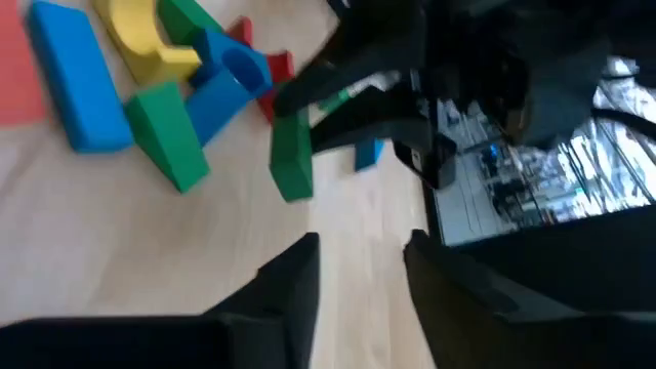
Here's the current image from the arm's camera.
<question>Would a rule saying the gripper must be to the right of the yellow arch @ x=160, y=63, in the camera's view, be satisfied?</question>
<answer>yes</answer>
<question>Sweeping across the image from its left edge, which of the yellow arch @ x=160, y=63 or the long green block @ x=290, y=165 would the gripper draw level with first?</question>
<answer>the yellow arch</answer>
